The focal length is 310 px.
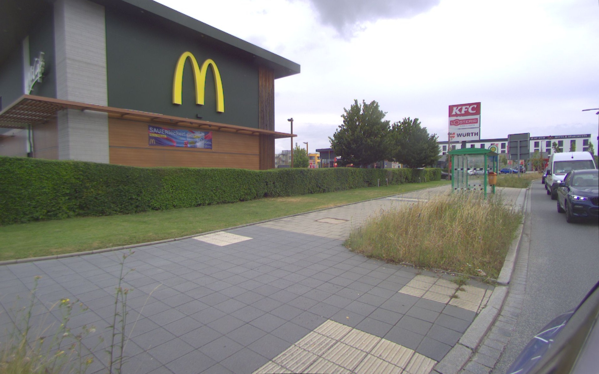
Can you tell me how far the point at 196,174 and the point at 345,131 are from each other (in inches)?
601

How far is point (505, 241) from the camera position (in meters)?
6.72

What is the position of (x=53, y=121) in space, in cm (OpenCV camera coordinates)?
(-1151, -284, 1474)

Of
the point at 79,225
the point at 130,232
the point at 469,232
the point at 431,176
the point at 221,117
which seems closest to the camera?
the point at 469,232

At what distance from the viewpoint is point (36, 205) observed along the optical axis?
27.2 ft

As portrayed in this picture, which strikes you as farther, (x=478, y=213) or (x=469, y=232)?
(x=478, y=213)

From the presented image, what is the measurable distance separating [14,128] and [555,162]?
3251cm

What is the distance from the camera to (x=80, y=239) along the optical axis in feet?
20.5

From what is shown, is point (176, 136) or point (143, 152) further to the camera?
point (176, 136)

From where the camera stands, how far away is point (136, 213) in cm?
971

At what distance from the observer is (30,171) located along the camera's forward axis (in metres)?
8.09

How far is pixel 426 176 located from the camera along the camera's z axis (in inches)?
1253

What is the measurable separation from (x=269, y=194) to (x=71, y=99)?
31.2 feet

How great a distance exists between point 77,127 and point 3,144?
14823 millimetres

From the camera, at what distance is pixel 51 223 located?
7959mm

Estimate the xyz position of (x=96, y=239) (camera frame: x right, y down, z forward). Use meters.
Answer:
(-3.96, 1.07, 6.17)

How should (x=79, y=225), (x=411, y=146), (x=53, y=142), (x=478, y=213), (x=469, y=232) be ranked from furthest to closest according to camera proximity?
(x=411, y=146) → (x=53, y=142) → (x=478, y=213) → (x=79, y=225) → (x=469, y=232)

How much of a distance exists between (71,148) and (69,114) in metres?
1.39

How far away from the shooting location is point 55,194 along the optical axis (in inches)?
336

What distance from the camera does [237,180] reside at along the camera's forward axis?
12990 millimetres

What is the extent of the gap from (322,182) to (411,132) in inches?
666

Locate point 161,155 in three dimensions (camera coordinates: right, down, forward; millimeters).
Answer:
(-7229, -1477, 16675)

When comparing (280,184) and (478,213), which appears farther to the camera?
(280,184)
